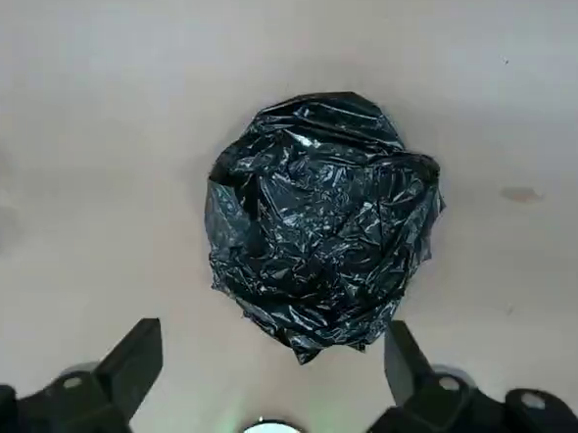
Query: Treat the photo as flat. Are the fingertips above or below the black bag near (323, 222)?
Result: Below.
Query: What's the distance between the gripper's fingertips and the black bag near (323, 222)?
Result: About 0.415 meters.
